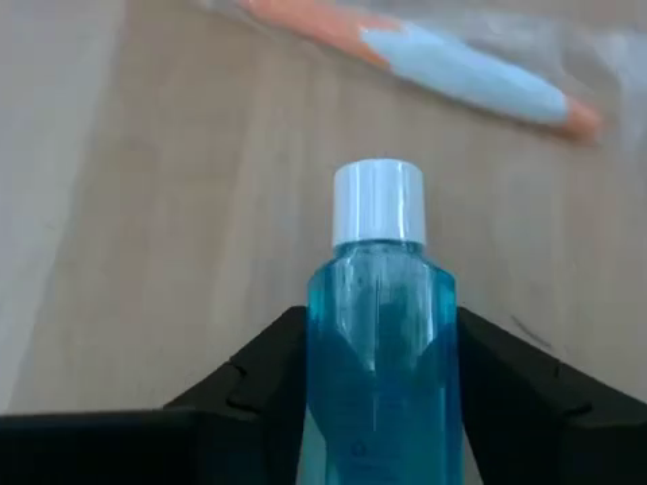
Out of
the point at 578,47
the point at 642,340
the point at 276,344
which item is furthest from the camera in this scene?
the point at 578,47

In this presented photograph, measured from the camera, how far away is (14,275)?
125mm

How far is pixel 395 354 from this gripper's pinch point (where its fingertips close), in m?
0.02

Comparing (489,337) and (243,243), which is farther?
(243,243)

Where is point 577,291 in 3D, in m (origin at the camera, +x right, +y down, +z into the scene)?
(0.067, 0.013, 0.112)

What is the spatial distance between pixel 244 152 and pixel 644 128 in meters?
0.12

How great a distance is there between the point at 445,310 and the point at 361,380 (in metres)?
0.02

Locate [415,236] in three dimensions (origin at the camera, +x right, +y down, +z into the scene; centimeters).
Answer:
(2.0, -0.1, 9.5)

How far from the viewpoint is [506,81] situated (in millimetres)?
120

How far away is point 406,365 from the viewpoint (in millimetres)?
84

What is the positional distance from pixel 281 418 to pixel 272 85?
4.02 inches

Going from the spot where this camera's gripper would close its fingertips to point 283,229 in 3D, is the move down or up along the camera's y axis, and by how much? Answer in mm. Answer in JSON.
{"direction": "up", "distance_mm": 24}

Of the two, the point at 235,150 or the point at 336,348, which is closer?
the point at 336,348

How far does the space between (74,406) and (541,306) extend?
12.4cm

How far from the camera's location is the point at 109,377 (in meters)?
0.12

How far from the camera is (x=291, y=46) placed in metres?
0.14

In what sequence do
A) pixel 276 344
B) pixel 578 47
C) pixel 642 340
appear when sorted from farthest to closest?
pixel 578 47 > pixel 642 340 > pixel 276 344

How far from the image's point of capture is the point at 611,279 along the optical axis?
0.369 feet

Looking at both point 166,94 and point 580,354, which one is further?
point 166,94

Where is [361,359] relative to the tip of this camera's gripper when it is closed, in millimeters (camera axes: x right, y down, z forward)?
(-6, 3, -24)

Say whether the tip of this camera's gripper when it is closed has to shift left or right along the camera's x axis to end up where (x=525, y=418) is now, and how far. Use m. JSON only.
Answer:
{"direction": "right", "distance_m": 0.018}

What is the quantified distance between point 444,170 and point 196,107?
77 millimetres

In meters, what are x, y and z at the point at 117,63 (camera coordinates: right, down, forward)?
(-0.066, -0.057, 0.141)

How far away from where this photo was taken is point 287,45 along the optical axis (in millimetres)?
139

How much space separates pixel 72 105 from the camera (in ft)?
0.45

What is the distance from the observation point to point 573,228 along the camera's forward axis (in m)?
0.12
